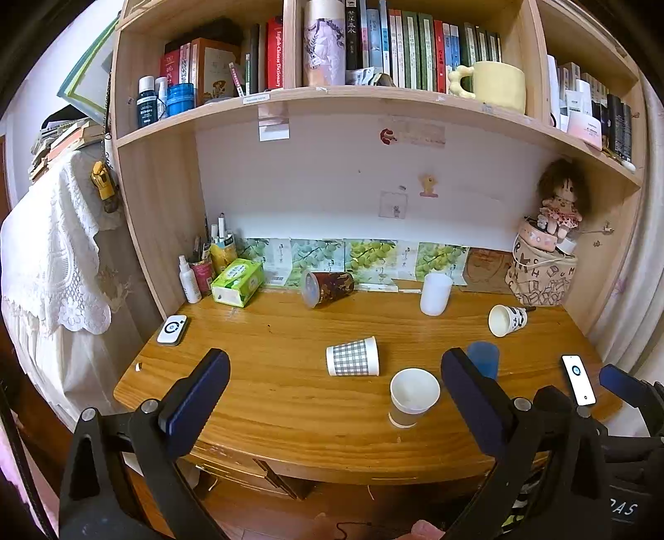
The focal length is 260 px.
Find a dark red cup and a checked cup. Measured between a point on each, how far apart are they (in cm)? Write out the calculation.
Dark red cup: at (328, 288), depth ≈ 58.3 cm
Checked cup: at (353, 356), depth ≈ 40.6 cm
Gap across the image ≈ 11.3 cm
Depth gap = 58.3 - 40.6 = 17.7 cm
Distance = √(gap across the image² + depth gap²) = √(11.3² + 17.7²) = 21.0 cm
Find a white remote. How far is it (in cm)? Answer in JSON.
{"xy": [171, 329], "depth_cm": 50.5}
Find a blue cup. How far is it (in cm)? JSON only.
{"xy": [482, 358], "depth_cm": 38.4}
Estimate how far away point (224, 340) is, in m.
0.511
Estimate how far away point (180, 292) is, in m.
0.604
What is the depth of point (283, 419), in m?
0.360
